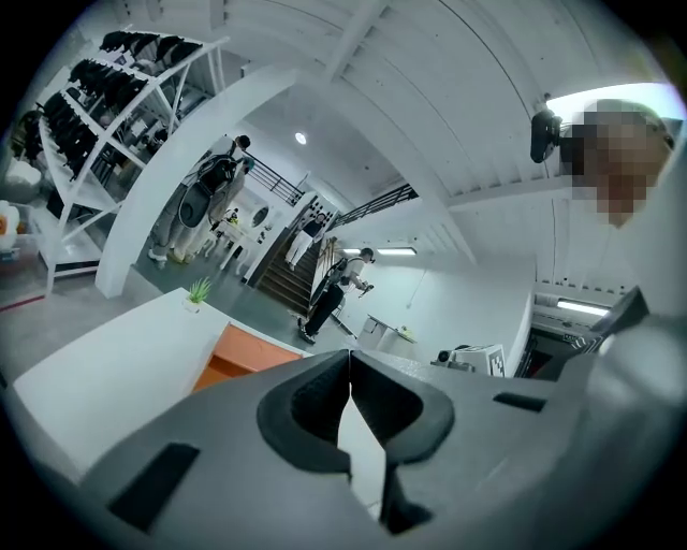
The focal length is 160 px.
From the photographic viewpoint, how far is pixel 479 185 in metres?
1.38

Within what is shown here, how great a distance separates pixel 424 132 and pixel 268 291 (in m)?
3.28

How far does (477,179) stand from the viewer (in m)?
1.35

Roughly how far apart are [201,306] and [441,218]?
2488 mm

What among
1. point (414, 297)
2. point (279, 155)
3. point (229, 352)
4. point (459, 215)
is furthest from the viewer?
point (279, 155)

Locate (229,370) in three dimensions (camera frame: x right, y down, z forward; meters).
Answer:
(-0.253, 0.212, 0.277)

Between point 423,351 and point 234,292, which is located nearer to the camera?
point 234,292

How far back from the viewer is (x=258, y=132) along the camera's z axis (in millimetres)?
4979

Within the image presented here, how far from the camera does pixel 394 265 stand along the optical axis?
3.98 meters

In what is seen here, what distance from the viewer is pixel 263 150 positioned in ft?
17.31

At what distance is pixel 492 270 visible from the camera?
2.02 metres

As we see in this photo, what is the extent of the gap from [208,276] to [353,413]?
242.7 cm

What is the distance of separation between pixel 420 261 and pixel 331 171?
573.1 cm

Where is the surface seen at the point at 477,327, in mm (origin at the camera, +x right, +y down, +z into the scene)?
(1853, 762, 1848)

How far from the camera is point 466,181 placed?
4.769ft

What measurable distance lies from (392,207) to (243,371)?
3.40m

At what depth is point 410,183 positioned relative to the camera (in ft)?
5.70

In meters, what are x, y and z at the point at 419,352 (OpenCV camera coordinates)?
(1.202, 1.302, 2.350)

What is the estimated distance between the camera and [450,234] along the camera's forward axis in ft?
8.03

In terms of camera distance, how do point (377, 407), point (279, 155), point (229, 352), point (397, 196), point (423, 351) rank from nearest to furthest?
point (377, 407) < point (229, 352) < point (423, 351) < point (397, 196) < point (279, 155)

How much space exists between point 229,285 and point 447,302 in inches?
135.95

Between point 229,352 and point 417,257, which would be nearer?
point 229,352

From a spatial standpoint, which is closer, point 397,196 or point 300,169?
point 397,196
